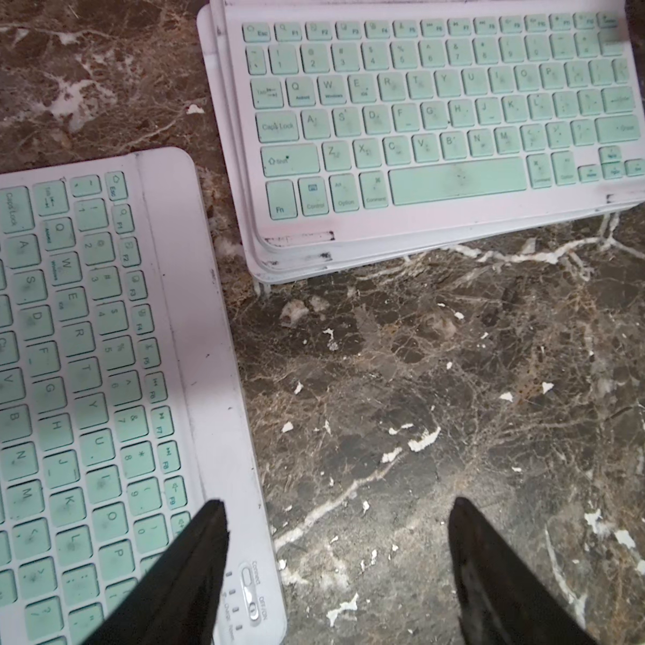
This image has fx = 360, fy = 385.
What forward advance puts the fingertips level with the mint keypad at (51, 364), in cm? A rough figure will do. Answer in JSON.
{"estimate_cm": 9}
Which way to the mint keypad at (51, 364) from the tool tip, left or right? Answer in JSON.
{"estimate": "left"}
